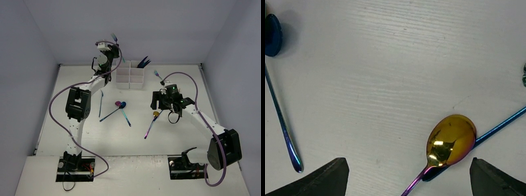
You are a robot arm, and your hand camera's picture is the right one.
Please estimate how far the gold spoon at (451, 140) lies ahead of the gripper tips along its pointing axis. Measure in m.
0.068 m
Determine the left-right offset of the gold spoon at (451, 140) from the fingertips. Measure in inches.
1.6 in right
